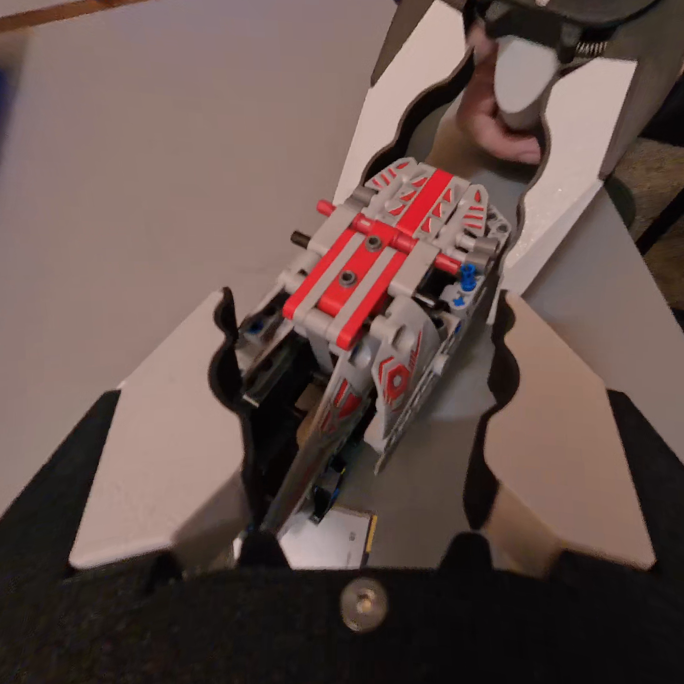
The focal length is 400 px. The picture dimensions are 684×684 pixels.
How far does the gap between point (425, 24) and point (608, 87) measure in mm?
75

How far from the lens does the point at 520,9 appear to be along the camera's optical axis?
14.1 cm

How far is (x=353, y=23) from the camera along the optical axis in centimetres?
30.8

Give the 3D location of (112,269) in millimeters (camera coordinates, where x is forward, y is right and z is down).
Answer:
(258, -141, -47)

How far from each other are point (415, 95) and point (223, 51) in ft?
0.796

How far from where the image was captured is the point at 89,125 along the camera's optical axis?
0.308 meters

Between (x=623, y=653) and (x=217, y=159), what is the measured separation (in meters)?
0.307

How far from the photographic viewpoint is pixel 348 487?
0.192m

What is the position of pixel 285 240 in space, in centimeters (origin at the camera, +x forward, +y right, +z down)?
(24.6, -3.3, -6.3)

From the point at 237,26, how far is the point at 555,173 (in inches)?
12.54

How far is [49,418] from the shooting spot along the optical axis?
8.96 inches

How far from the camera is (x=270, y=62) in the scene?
306mm

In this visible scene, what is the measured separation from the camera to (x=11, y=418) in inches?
9.10

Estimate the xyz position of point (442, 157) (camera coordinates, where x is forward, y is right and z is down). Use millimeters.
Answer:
(251, 66, -121)

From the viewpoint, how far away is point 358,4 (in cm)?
31.5

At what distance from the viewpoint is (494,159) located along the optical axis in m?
0.245

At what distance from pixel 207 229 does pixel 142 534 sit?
8.89 inches

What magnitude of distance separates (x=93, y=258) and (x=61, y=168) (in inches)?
3.54
